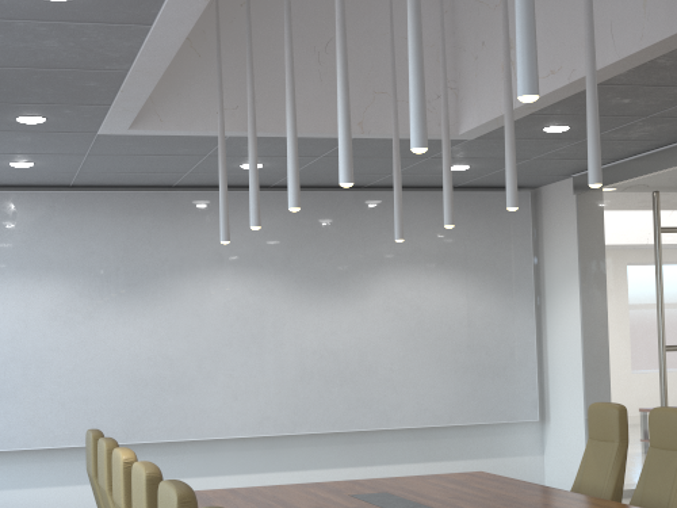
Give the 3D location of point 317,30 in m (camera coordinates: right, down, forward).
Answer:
(-0.16, -1.71, 9.32)

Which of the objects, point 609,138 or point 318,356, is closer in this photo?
point 609,138

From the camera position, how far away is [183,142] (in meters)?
9.54

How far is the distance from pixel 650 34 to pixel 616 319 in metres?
5.06

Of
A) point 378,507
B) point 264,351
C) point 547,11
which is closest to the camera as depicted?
point 378,507

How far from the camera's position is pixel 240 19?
30.0ft

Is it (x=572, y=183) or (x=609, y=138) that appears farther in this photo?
(x=572, y=183)

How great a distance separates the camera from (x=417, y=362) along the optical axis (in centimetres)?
1250

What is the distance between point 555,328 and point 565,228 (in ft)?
3.54

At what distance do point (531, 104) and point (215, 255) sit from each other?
14.7ft

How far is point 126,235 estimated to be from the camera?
38.5ft

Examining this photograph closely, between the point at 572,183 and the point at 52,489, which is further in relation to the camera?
the point at 572,183

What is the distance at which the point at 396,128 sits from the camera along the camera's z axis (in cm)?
909

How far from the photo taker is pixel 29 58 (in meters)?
6.69

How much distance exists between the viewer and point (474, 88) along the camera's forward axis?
9272mm

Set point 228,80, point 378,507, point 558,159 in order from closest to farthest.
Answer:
point 378,507, point 228,80, point 558,159

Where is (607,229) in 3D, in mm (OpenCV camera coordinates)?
(2599, -231, 11673)

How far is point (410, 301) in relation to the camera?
12.5 m

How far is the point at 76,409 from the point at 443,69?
5.37 m

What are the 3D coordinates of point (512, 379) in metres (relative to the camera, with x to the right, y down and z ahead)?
(1.86, 1.35, 12.79)

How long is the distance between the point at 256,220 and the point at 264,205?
4.50 metres

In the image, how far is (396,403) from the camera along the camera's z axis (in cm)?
1240

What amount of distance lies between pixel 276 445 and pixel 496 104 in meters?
4.85
